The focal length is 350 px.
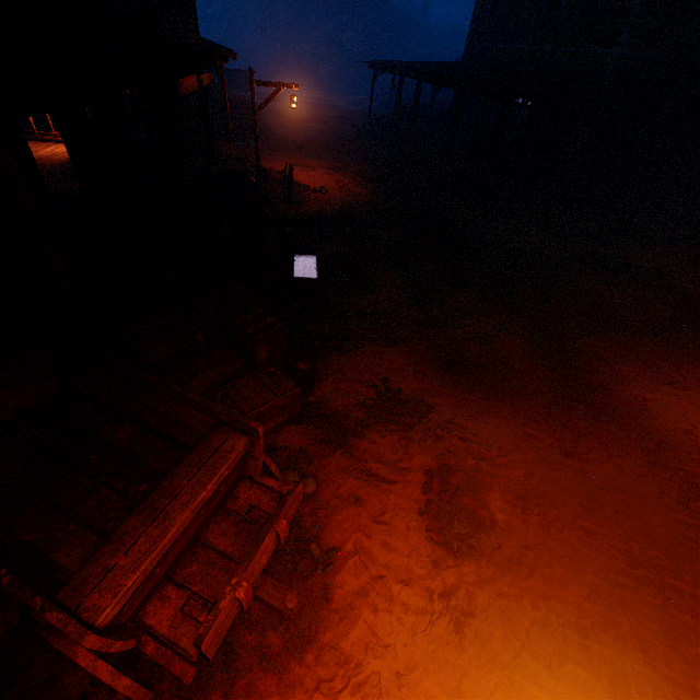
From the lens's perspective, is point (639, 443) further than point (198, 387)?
Yes

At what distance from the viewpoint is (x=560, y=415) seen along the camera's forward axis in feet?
18.8

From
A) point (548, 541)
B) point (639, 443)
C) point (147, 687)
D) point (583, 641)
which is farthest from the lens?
point (639, 443)

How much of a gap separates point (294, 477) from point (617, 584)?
150 inches

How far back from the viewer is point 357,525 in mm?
4082

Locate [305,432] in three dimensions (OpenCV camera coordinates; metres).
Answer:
(-0.63, 1.17, 4.98)

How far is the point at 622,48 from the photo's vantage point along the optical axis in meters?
11.6

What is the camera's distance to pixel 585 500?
462cm

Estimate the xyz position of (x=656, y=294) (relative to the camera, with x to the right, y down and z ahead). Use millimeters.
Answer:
(8293, -1493, 9461)

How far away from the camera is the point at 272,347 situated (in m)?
5.15

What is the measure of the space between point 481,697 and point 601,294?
30.4ft

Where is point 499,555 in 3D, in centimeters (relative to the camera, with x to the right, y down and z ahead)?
(170, 234, 399)

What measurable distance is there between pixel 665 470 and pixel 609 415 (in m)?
1.05

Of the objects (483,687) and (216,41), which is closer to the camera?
(483,687)

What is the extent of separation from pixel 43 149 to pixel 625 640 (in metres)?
16.2

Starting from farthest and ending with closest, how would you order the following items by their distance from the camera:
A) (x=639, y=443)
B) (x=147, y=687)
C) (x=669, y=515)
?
(x=639, y=443)
(x=669, y=515)
(x=147, y=687)

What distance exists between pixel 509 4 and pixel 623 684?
905 inches

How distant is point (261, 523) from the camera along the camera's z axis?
3.05m

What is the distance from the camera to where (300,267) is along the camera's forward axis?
8.55 metres

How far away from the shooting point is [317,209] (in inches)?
464

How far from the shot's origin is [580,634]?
138 inches

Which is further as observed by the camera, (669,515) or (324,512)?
(669,515)

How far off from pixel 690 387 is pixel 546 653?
600 cm
